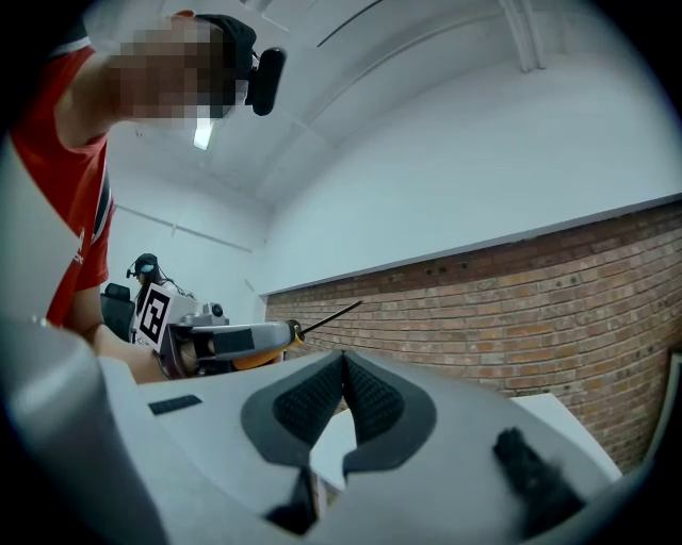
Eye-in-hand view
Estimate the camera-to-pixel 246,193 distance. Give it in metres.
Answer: 2.653 m
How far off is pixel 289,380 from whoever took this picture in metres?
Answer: 0.064 m
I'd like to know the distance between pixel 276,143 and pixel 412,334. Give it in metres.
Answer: 2.757 m
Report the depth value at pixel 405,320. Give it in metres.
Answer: 0.901 m
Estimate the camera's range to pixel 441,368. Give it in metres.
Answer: 0.681 m
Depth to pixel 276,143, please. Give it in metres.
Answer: 1.841 m
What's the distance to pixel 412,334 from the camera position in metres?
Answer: 0.844 m
